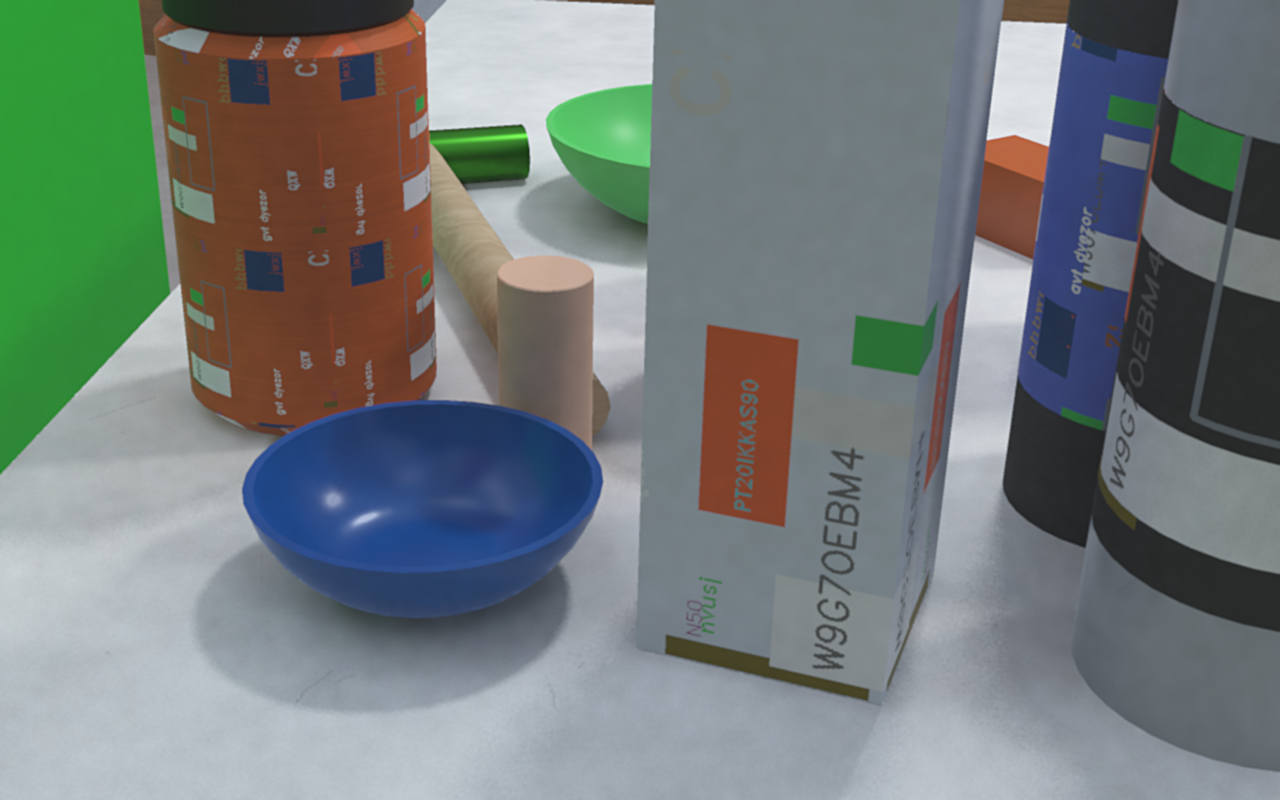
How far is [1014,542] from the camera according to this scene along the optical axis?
494 mm

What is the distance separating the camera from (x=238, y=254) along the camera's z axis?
51.2 cm

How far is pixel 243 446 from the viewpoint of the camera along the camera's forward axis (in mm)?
537

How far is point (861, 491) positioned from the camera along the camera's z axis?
0.393m

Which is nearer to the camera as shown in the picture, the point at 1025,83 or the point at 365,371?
the point at 365,371

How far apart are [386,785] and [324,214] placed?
0.647 ft

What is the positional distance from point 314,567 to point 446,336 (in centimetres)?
21.5

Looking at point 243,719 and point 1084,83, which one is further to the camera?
point 1084,83

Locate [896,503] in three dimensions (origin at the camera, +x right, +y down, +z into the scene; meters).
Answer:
(0.062, 0.025, 0.391)

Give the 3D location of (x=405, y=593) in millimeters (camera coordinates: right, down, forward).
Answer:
(-60, 50, 417)

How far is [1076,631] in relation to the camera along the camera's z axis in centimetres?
43.6

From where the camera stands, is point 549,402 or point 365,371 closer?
point 549,402

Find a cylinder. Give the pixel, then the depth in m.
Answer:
(547,340), 0.488 m

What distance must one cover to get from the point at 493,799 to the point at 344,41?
0.237 m

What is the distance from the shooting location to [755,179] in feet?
1.213

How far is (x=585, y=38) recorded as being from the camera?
1067 mm

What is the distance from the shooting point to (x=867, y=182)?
361 mm

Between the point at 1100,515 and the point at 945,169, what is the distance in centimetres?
11.1
